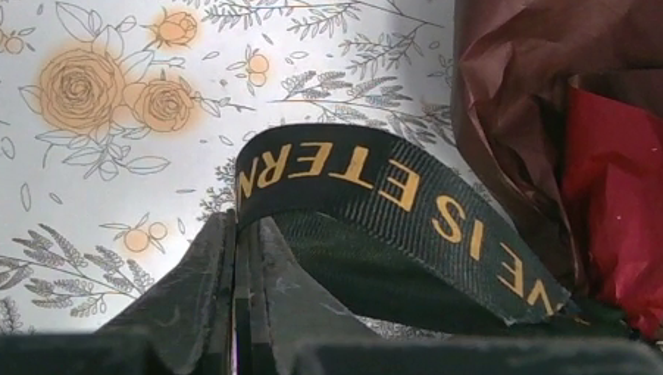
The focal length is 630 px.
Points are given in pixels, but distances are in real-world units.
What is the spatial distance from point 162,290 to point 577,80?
0.246 m

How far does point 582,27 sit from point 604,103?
0.040 metres

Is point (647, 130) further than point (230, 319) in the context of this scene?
Yes

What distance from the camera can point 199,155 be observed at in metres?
0.306

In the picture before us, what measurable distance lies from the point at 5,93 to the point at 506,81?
23.3 centimetres

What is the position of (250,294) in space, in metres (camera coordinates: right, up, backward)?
(-0.012, -0.016, -0.093)

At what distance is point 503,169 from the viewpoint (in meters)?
0.295

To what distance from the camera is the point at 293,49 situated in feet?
1.059

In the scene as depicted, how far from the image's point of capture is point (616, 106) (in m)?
0.263

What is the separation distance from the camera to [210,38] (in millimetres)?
311

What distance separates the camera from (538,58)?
292mm

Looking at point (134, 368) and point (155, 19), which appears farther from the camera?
point (155, 19)

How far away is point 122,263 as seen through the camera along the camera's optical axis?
29.3cm

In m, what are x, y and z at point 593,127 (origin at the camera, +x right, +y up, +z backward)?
(0.100, 0.024, -0.257)

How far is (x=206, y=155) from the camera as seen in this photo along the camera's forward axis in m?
0.307

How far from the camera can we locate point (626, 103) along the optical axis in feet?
0.903

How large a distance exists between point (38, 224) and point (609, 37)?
26.8cm

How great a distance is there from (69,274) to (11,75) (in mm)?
99

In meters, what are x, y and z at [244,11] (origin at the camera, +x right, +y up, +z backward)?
(-0.045, 0.090, -0.316)

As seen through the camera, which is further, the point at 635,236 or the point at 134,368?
the point at 635,236

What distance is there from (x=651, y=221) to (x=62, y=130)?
0.847 ft

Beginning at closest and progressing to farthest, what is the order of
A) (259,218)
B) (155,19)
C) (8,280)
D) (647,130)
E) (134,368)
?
(134,368) → (259,218) → (647,130) → (8,280) → (155,19)

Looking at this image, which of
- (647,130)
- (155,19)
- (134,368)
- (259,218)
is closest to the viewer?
(134,368)
